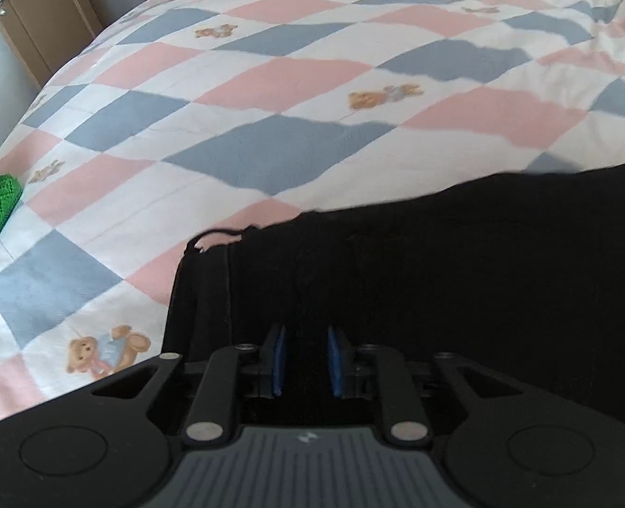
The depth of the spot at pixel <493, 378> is 7.8 cm.
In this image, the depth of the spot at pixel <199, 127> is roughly 35.3 cm.
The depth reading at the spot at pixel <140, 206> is 28.4 cm.
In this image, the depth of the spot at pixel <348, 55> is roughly 39.1 cm.
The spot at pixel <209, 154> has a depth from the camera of 31.6 cm.
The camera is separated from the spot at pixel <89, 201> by 30.8 cm.
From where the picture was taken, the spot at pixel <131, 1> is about 204.4 cm away.
